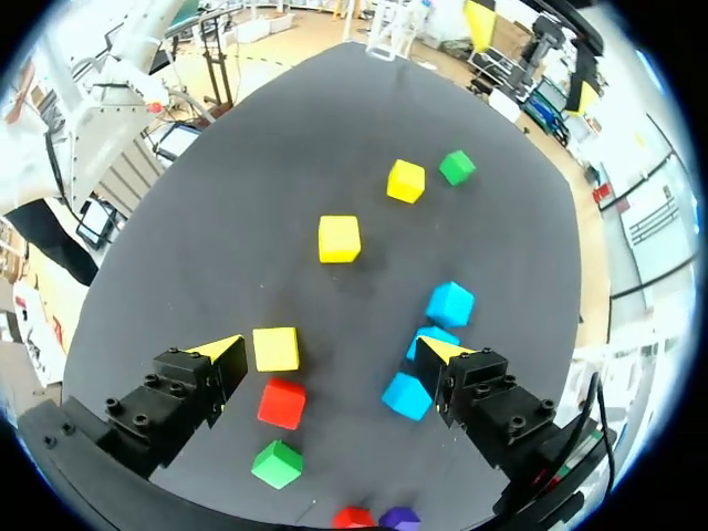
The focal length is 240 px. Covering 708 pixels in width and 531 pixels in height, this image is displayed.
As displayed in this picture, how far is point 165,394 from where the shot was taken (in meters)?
0.048

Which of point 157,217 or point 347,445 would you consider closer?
point 347,445

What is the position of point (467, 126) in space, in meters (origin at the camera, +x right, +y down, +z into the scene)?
(0.210, -0.217, 0.299)

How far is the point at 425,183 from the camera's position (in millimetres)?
247

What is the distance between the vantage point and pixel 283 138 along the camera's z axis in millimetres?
243

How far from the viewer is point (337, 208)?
0.222 meters

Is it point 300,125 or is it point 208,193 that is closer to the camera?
point 208,193

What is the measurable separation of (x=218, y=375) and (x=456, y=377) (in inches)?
3.42

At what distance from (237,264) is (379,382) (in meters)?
0.161

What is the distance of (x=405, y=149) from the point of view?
10.21 inches

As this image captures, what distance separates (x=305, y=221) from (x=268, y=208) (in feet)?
0.130

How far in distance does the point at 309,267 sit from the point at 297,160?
0.392ft

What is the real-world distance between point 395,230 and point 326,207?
7.0cm

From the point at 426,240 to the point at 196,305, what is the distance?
0.227 metres

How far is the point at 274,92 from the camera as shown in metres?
0.271

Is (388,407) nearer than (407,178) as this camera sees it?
Yes

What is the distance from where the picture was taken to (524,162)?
0.302 meters

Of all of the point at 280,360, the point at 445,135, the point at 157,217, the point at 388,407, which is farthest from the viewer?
the point at 445,135

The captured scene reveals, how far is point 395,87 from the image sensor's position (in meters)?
0.306

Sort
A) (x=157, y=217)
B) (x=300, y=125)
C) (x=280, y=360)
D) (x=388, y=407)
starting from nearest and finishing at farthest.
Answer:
(x=280, y=360) < (x=388, y=407) < (x=157, y=217) < (x=300, y=125)

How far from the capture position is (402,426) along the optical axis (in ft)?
0.540

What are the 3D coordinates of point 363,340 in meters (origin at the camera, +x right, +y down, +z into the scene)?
(0.020, 0.069, 0.187)

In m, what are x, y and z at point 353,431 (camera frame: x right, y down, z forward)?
(0.012, 0.149, 0.160)
